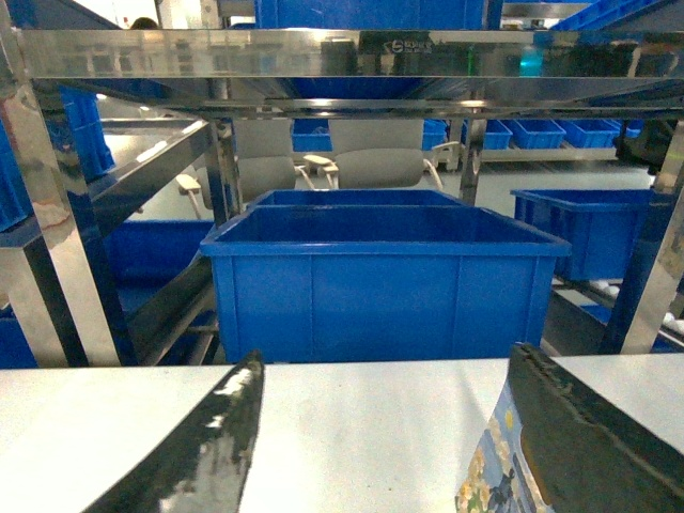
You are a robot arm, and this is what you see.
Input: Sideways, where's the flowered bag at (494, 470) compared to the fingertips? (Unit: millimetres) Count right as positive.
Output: +88
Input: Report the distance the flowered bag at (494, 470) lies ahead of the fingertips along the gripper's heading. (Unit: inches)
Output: 4.2
